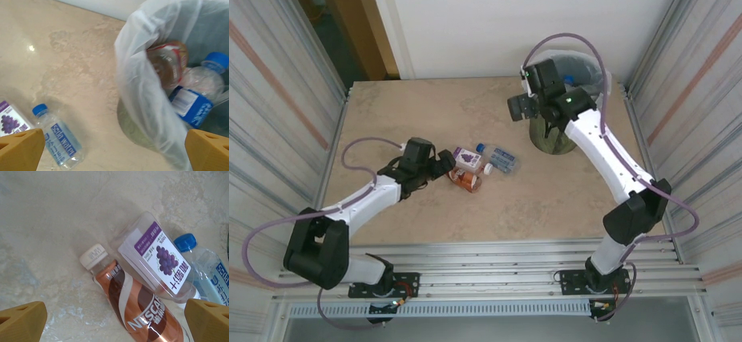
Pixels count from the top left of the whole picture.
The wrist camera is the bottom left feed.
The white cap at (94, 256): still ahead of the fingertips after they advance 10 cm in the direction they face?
no
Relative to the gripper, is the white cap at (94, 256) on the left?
yes
